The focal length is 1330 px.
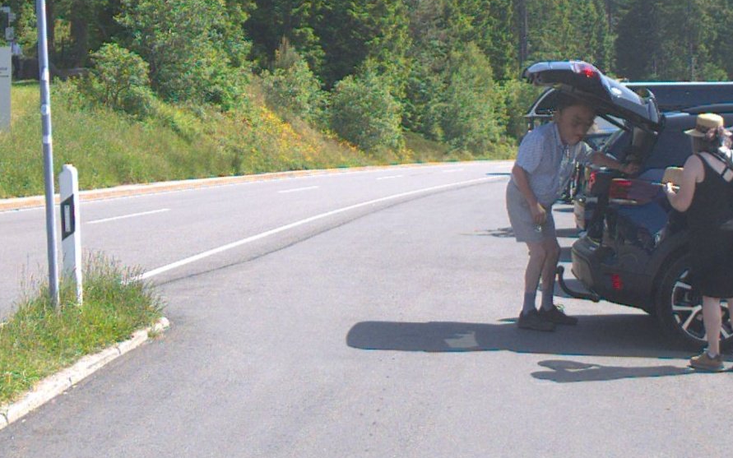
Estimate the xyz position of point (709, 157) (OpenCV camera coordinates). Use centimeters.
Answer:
(217, -44, 858)

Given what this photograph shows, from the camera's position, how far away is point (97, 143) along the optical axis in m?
40.1

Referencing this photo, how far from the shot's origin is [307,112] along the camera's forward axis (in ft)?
235

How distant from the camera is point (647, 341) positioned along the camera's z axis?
31.5ft

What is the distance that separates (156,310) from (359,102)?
204 ft

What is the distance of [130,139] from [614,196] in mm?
34785

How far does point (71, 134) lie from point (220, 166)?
9530mm

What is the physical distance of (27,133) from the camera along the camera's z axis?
37.2 meters

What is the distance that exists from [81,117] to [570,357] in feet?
116

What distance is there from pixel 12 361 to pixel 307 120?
64212 millimetres

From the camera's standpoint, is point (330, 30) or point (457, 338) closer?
point (457, 338)

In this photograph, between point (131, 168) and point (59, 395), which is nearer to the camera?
point (59, 395)

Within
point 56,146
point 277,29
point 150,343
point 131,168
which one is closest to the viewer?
point 150,343

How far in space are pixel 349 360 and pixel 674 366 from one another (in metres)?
2.09

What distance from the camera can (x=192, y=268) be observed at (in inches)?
554

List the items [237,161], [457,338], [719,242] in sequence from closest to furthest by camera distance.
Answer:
[719,242] → [457,338] → [237,161]

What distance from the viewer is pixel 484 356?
8.94 m

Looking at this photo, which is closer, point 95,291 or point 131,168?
point 95,291

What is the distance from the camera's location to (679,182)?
8872 millimetres

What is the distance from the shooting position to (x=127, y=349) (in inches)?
343

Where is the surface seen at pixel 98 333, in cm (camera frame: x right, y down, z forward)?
(-175, 65, 864)

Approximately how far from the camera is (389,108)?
7274 centimetres

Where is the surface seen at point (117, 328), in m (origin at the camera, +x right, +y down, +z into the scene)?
(-1.66, 0.63, 8.82)
